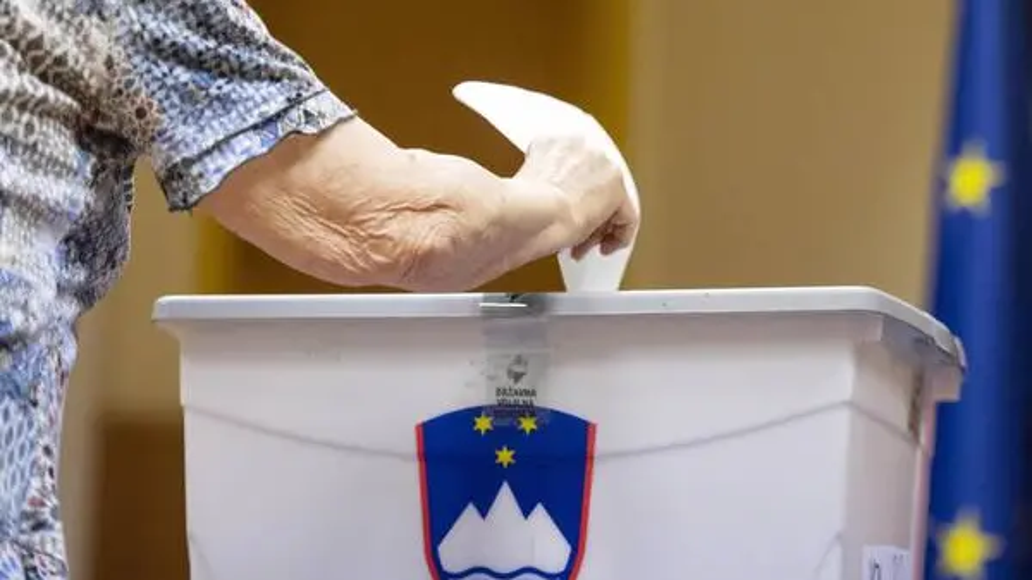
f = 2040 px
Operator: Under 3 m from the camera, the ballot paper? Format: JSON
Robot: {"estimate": true}
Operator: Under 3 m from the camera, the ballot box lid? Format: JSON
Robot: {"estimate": true}
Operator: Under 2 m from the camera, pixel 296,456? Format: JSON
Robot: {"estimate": true}
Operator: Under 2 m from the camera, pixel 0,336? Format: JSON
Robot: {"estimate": true}
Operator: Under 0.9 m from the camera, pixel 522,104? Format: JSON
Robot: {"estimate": false}
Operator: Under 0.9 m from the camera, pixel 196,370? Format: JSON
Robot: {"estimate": false}
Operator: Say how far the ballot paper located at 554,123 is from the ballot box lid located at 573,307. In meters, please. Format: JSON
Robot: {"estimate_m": 0.14}
